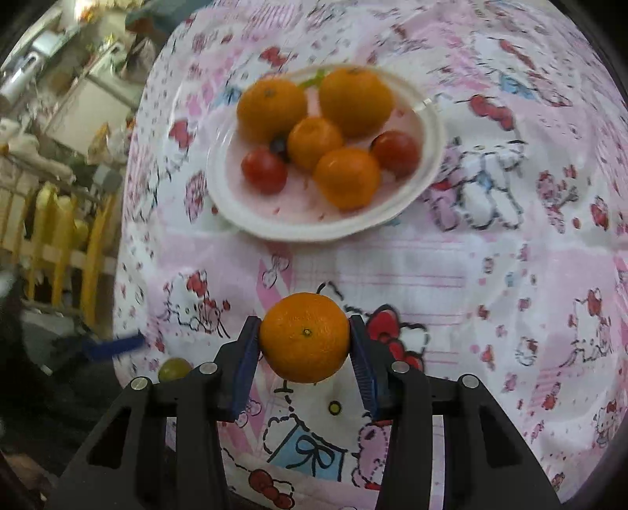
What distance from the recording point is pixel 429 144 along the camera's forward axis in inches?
5.51

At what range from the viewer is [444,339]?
121 mm

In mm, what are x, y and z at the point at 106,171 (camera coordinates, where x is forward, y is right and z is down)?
(1263, -1476, -675)

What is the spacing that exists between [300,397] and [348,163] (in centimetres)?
15.4

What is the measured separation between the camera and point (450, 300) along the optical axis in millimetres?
126

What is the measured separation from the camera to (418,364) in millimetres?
125

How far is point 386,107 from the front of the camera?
152 mm

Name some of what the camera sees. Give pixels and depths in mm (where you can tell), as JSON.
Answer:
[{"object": "white plate", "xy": [298, 232], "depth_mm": 148}, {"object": "yellow fence", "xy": [59, 235]}, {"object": "orange mandarin", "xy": [305, 337], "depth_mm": 99}]

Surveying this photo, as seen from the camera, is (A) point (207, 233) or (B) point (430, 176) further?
(A) point (207, 233)

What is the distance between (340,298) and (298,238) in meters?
0.048

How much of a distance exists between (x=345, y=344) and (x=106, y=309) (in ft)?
5.092

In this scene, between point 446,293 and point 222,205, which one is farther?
point 222,205

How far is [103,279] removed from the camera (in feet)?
3.500

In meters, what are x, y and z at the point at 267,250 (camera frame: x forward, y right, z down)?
(0.183, -0.028, -0.008)

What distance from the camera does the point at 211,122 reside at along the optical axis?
0.754 ft

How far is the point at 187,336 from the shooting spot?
187mm

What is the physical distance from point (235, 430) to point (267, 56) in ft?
1.338

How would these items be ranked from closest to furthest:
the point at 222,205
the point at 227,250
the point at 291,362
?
the point at 291,362
the point at 222,205
the point at 227,250
